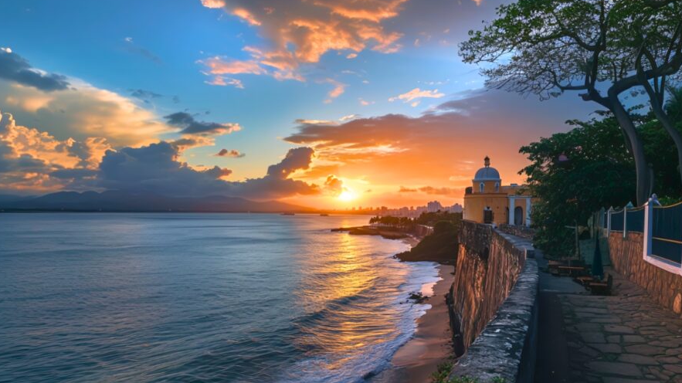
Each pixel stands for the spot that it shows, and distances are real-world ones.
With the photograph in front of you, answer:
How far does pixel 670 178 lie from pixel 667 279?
15126 mm

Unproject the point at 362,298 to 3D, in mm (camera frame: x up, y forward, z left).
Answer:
(-6864, 27356, -1363)

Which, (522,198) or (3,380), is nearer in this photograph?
(3,380)

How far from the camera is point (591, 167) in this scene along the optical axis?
811 inches

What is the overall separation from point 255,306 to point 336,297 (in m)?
5.49

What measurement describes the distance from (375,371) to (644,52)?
49.8ft

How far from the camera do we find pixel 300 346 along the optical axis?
1689cm

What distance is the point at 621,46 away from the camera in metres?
17.7

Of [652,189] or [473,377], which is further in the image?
[652,189]

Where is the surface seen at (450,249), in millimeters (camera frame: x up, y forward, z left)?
(-7012, 52070, -13138)

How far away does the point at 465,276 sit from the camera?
23542 millimetres

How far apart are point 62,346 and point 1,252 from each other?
49.7 m

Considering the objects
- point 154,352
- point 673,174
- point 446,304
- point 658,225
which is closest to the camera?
point 658,225

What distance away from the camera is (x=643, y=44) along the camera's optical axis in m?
15.6

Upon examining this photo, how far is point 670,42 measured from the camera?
15830 mm

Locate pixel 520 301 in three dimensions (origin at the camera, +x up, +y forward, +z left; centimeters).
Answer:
(-160, 623, -258)

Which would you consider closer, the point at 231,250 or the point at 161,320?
the point at 161,320

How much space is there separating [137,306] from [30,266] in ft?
85.5

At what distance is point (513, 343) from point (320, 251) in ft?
203

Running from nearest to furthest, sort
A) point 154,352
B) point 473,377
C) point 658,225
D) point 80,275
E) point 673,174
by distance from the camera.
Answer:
point 473,377, point 658,225, point 154,352, point 673,174, point 80,275

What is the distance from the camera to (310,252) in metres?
62.2

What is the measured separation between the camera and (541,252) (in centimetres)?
1894

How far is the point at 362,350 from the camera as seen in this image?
16.1 m
